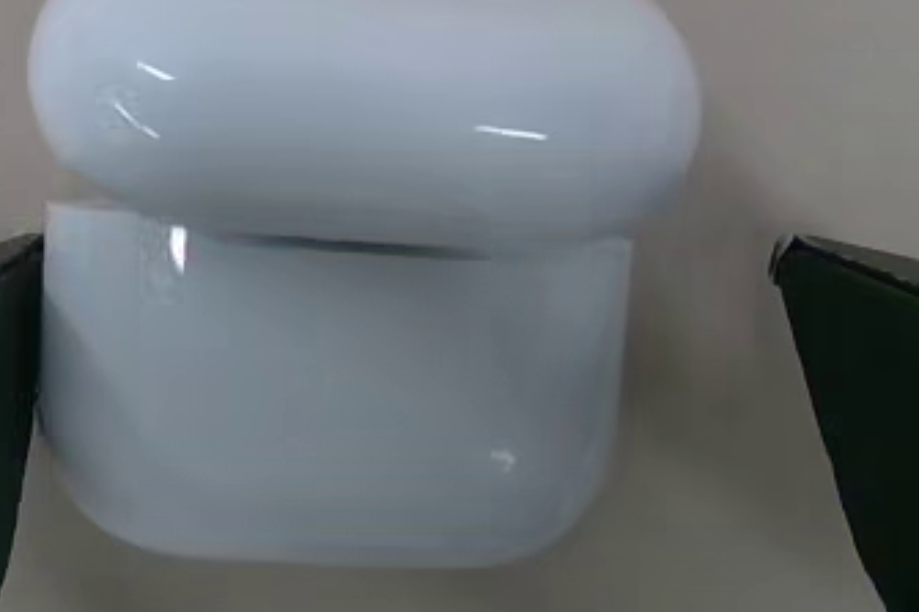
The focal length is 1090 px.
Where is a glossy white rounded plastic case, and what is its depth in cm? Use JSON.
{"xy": [357, 289], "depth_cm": 8.6}
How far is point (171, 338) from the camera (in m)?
0.086
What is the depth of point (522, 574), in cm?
9.4
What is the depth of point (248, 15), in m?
0.075
